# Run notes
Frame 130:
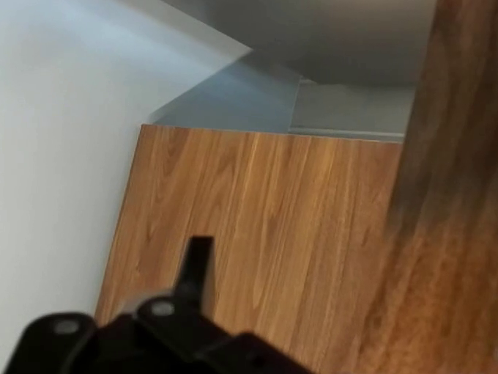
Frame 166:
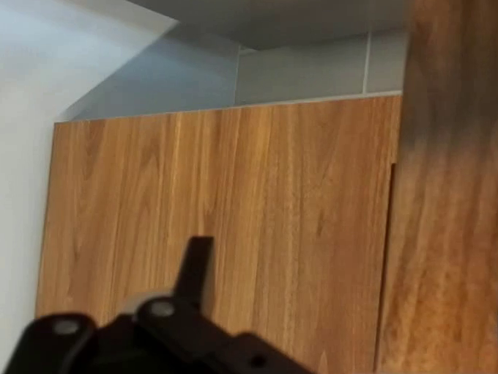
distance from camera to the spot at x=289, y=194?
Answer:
43.6 centimetres.
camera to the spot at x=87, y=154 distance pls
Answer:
67.7 centimetres.
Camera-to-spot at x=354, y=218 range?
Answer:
39.1 centimetres.
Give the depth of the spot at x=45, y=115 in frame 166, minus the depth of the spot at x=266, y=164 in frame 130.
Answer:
10.5 centimetres.
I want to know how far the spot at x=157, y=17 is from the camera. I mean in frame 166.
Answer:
86.7 centimetres.
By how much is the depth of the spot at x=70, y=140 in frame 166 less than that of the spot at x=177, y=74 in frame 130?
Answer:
20.3 centimetres.
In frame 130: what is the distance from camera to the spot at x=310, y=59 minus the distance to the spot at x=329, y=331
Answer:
38.7 centimetres.
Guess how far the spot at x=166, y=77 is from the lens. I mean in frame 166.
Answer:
88.6 centimetres.
